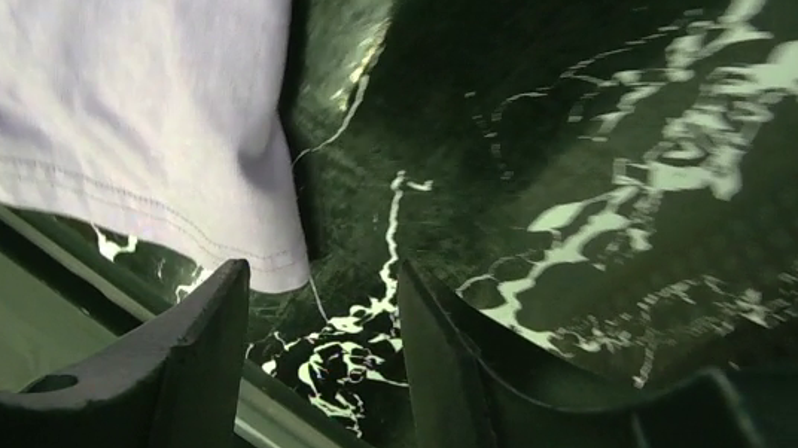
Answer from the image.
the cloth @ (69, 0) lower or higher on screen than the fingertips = higher
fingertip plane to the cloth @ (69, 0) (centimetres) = 7.7
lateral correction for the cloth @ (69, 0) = left
